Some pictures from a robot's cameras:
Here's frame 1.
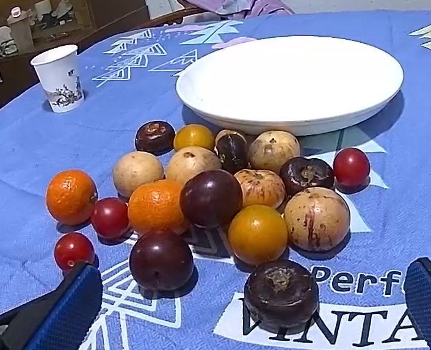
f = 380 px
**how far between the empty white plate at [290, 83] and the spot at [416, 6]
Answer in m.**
~1.231 metres

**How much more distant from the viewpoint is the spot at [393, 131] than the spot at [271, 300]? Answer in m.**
~0.145 metres

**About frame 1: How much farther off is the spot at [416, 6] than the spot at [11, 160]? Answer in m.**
~0.842 metres

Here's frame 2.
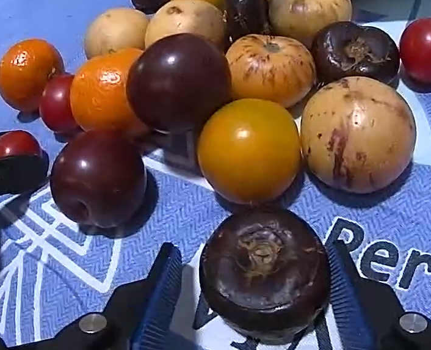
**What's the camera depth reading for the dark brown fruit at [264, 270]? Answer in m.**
~0.109 metres

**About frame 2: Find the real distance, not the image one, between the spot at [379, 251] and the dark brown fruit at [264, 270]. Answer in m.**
~0.044 metres

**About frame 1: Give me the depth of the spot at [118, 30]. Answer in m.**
~1.424 metres

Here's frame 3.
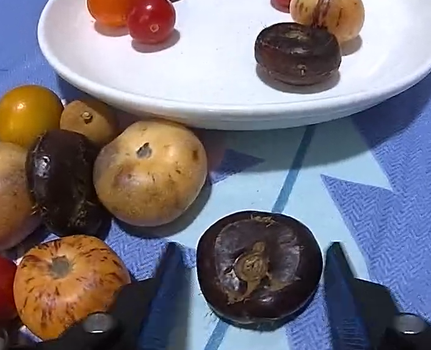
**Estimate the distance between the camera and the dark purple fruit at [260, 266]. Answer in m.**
~0.112 metres

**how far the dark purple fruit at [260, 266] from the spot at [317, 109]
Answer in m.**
~0.061 metres

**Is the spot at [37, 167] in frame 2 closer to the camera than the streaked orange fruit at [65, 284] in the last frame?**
no

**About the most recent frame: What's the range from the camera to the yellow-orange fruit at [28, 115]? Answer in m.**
~0.157 metres

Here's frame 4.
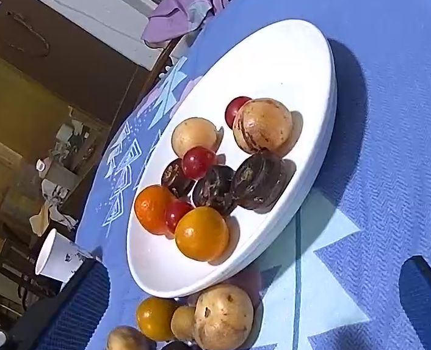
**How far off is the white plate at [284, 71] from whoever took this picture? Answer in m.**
~0.320 metres

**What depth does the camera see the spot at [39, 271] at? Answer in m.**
~0.484 metres

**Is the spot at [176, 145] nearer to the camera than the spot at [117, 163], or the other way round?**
the spot at [176, 145]

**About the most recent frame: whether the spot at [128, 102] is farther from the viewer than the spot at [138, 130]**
yes

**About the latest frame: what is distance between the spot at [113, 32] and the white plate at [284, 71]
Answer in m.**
~1.408 metres

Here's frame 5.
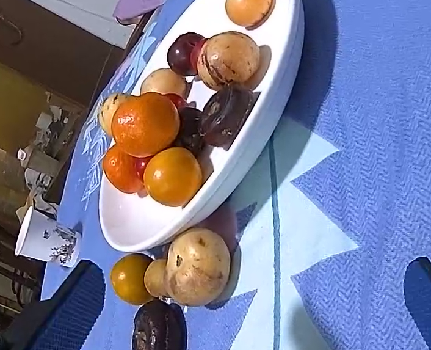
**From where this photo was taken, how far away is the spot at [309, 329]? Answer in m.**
~0.149 metres

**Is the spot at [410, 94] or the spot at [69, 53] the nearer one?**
the spot at [410, 94]

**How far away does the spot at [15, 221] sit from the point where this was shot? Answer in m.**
~2.050 metres

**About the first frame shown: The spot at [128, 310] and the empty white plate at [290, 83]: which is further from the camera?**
the empty white plate at [290, 83]

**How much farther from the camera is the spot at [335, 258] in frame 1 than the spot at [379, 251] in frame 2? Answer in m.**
0.111 metres

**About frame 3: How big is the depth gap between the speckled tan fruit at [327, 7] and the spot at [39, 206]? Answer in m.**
~0.055 metres

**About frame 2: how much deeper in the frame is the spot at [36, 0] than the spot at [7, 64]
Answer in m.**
~0.157 metres

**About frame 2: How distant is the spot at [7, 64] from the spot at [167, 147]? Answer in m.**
~0.122 metres

